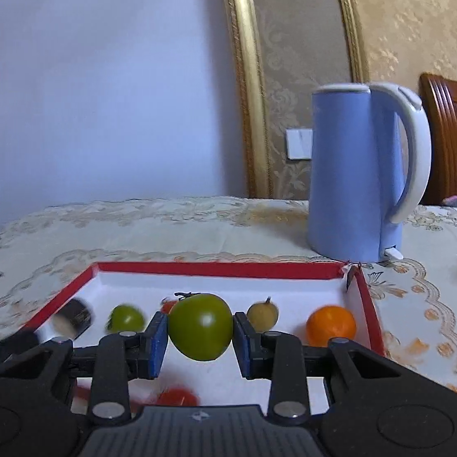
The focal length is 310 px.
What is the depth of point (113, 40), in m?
0.89
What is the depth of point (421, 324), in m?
0.24
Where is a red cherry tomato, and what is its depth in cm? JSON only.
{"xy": [174, 396], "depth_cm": 19.5}
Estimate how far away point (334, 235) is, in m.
0.39
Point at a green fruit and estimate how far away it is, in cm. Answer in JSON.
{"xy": [202, 319], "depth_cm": 12.5}
